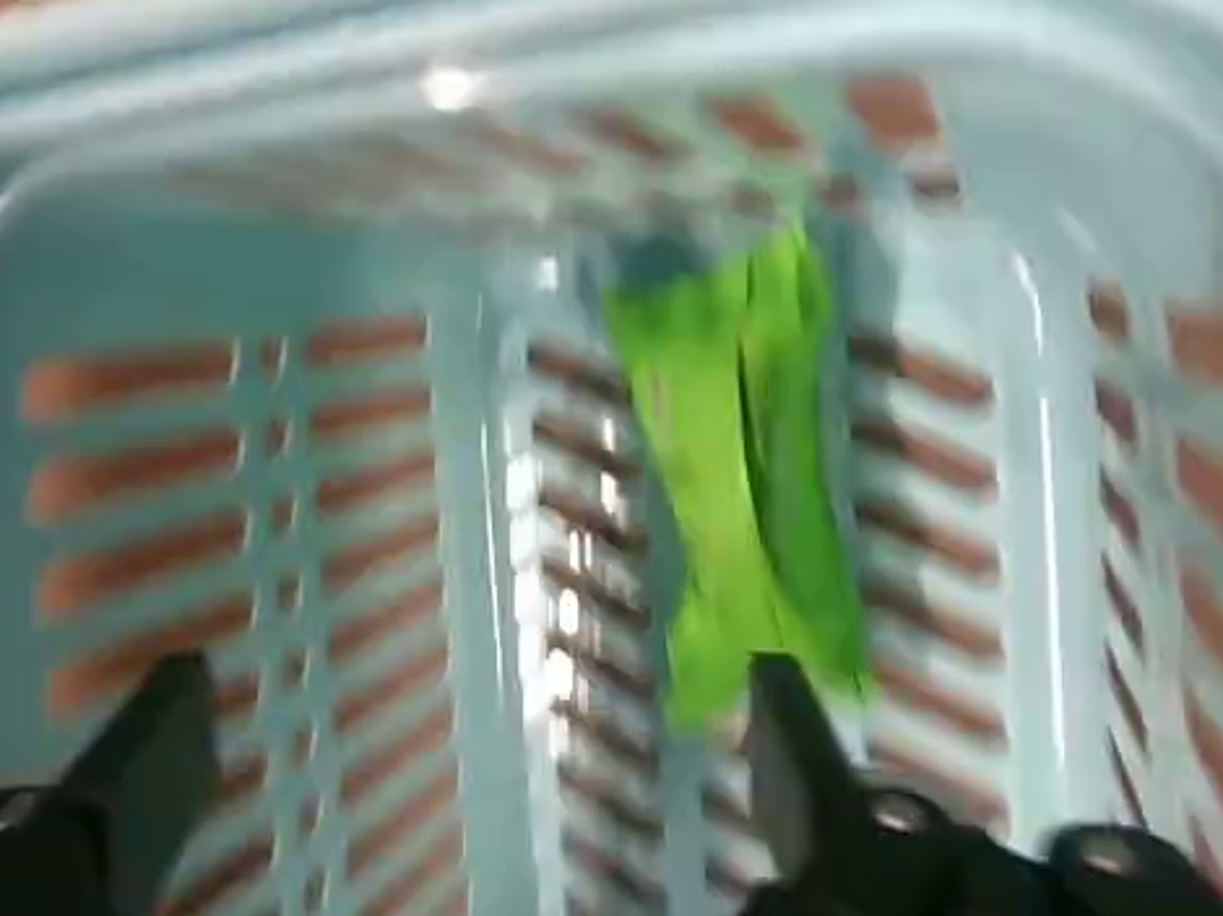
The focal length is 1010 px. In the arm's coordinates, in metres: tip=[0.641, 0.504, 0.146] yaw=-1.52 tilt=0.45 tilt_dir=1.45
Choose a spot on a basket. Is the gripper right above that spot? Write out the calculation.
Basket: at (173, 107)
Where the gripper would land: (685, 527)
Offset right in the picture: about -0.031 m
Offset up in the picture: about 0.085 m
Picture right, in the arm's axes = (cos(yaw), sin(yaw)) = (cos(-1.52), sin(-1.52)) = (0.051, -0.999)
Picture up, in the arm's axes = (-sin(yaw), cos(yaw)) = (0.999, 0.051)
Move = offset right * picture right + offset up * picture up = -0.031 * (0.051, -0.999) + 0.085 * (0.999, 0.051) = (0.083, 0.035) m
Goal = tip + move = (0.641, 0.504) + (0.083, 0.035) = (0.724, 0.539) m
Length of the move = sqrt(0.083^2 + 0.035^2) = 0.090 m
Lined up (within 0.02 m)? 0.090 >= 0.02, so no
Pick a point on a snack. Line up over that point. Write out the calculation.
Snack: at (748, 472)
Where the gripper would land: (685, 527)
Offset right in the picture: about 0.016 m
Offset up in the picture: about 0.015 m
Picture right, in the arm's axes = (cos(yaw), sin(yaw)) = (cos(-1.52), sin(-1.52)) = (0.051, -0.999)
Picture up, in the arm's axes = (-sin(yaw), cos(yaw)) = (0.999, 0.051)
Move = offset right * picture right + offset up * picture up = 0.016 * (0.051, -0.999) + 0.015 * (0.999, 0.051) = (0.016, -0.015) m
Goal = tip + move = (0.641, 0.504) + (0.016, -0.015) = (0.657, 0.489) m
Length of the move = sqrt(0.016^2 + (-0.015)^2) = 0.022 m
Lined up already (within 0.02 m)? 0.022 >= 0.02, so no
